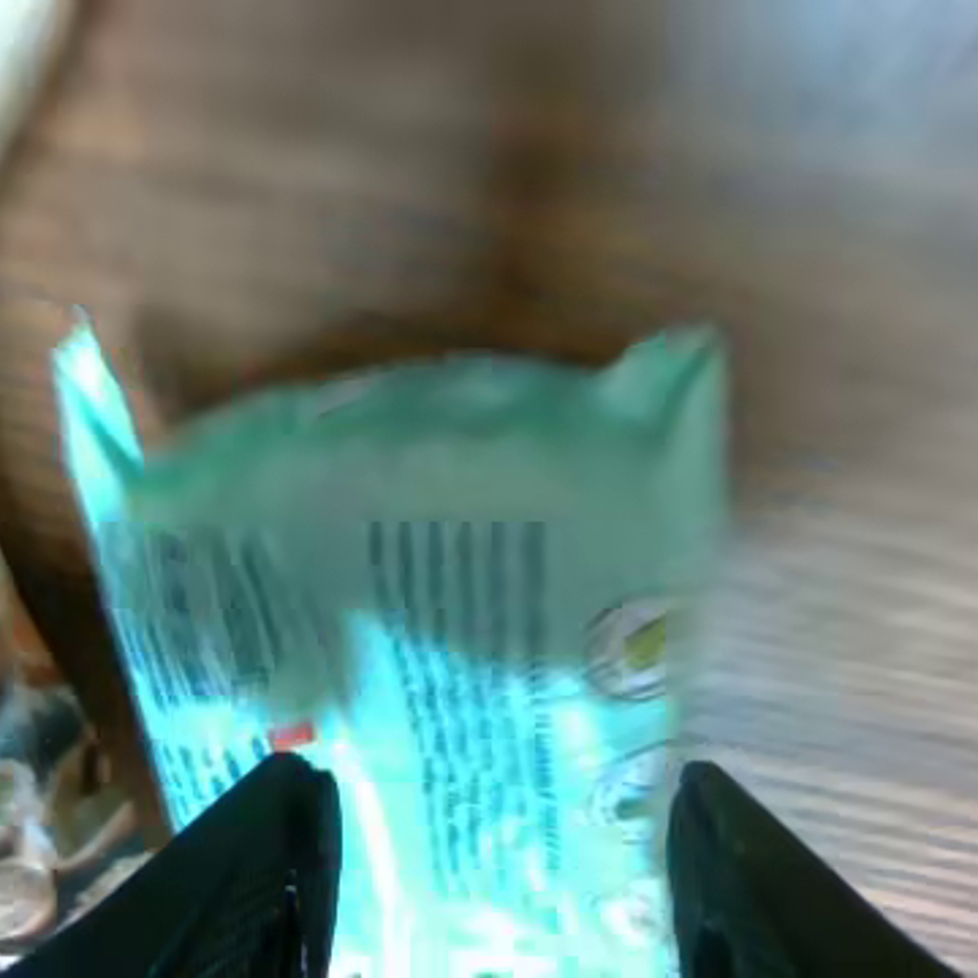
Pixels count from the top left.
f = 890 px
* **sideways offset of the crinkled teal foil packet seen at (x=414, y=544) from fingertips:** left by 0.8 cm
* **the crinkled teal foil packet seen at (x=414, y=544) forward distance from tips along the approach axis:** 1.3 cm
